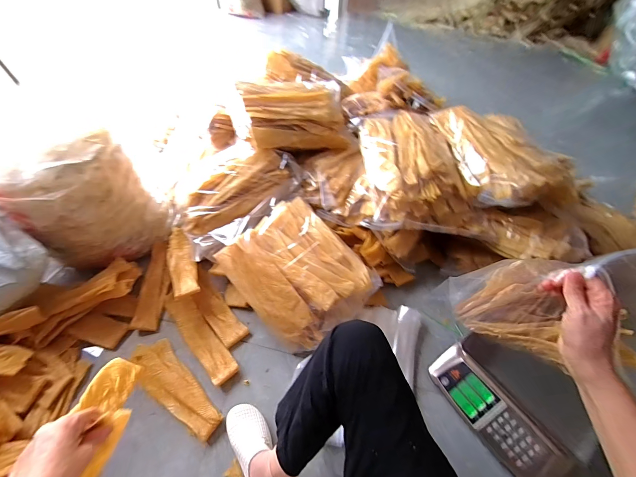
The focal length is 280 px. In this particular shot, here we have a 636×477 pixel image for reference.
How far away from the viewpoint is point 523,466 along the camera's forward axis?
66.5 cm

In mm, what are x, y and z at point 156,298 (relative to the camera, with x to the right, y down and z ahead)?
(-515, 192, 903)

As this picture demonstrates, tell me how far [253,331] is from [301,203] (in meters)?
0.435

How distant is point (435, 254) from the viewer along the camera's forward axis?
1.030m

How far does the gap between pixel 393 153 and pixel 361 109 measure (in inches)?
15.26

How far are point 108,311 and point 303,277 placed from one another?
621 mm

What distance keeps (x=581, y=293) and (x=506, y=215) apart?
62.2 centimetres

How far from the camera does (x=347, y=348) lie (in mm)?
516

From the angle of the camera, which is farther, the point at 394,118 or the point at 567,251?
the point at 394,118

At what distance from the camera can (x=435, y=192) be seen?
2.805 ft

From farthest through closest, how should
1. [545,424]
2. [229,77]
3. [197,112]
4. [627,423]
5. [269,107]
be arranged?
[229,77] → [197,112] → [269,107] → [545,424] → [627,423]

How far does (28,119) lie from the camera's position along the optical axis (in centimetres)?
95.9

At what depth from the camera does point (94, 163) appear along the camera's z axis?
31.70 inches

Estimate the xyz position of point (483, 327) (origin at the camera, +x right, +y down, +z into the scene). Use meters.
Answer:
(0.370, 0.199, 0.632)

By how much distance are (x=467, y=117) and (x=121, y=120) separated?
4.542 ft

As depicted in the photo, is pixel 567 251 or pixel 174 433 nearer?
pixel 174 433

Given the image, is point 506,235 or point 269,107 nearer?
point 506,235

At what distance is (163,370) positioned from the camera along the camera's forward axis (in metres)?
0.769

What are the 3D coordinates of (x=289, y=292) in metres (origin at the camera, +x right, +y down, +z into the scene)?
(-0.077, 0.146, 0.770)

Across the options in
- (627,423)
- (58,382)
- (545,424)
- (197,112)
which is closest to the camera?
(627,423)

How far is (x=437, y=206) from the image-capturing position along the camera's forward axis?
34.15 inches

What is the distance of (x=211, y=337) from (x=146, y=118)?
1063 millimetres

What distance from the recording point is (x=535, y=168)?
0.788m
